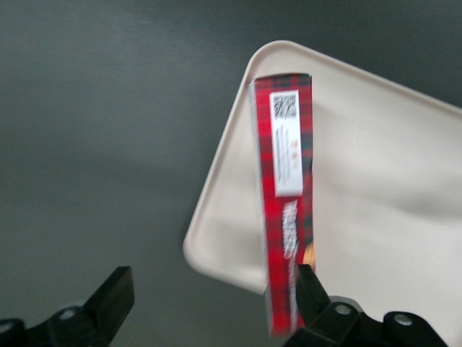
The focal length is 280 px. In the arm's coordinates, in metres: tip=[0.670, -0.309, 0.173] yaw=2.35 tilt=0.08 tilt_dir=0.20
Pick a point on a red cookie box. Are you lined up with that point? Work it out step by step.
Red cookie box: at (284, 217)
Going straight down, the gripper lands at: (227, 190)
Gap right in the picture ≈ 0.049 m
Gap up in the picture ≈ 0.011 m, after correcting for the viewing angle (in raw pixels, the point is below the landing spot)
Picture right, in the arm's axes = (cos(yaw), sin(yaw)) = (cos(2.35), sin(2.35)) = (-0.703, 0.711)
Picture up, in the arm's axes = (-sin(yaw), cos(yaw)) = (-0.711, -0.703)
Move = gap right × picture right + gap up × picture up = 0.049 × (-0.703, 0.711) + 0.011 × (-0.711, -0.703) = (-0.042, 0.027) m
Goal = tip + move = (0.670, -0.309) + (-0.042, 0.027) = (0.628, -0.282) m
Distance to move = √((-0.042)² + 0.027²) = 0.050 m
Lined up (within 0.02 m)? 0.050 ≥ 0.02, so no
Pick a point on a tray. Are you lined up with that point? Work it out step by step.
Tray: at (376, 188)
Going straight down, the gripper lands at: (227, 190)
Gap right in the picture ≈ 0.166 m
Gap up in the picture ≈ 0.002 m
Picture right, in the arm's axes = (cos(yaw), sin(yaw)) = (cos(2.35), sin(2.35)) = (-0.703, 0.711)
Picture up, in the arm's axes = (-sin(yaw), cos(yaw)) = (-0.711, -0.703)
Move = gap right × picture right + gap up × picture up = 0.166 × (-0.703, 0.711) + 0.002 × (-0.711, -0.703) = (-0.118, 0.117) m
Goal = tip + move = (0.670, -0.309) + (-0.118, 0.117) = (0.552, -0.192) m
Distance to move = √((-0.118)² + 0.117²) = 0.166 m
Lined up (within 0.02 m)? 0.166 ≥ 0.02, so no
